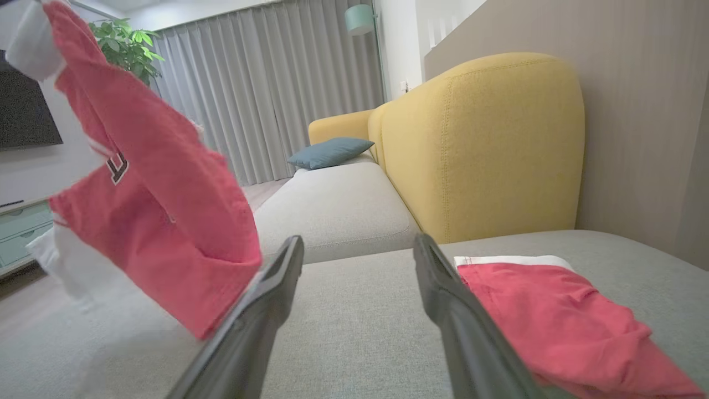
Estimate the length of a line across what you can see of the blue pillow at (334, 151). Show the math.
Physical size ≈ 52.9 cm
Opposite edges: (294, 165), (368, 140)
Size in pixels = √((368 − 294)² + (165 − 140)²) = 78 px
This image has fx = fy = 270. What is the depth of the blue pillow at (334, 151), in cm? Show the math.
Distance from the camera = focal length × physical size / size in pixels = 270 × 52.9 / 78 = 183.1 cm
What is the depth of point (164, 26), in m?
3.182
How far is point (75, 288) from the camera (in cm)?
30.5
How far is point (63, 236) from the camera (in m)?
0.298
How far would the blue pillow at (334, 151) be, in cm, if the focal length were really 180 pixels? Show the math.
Distance from the camera = focal length × physical size / size in pixels = 180 × 52.9 / 78 = 122.1 cm
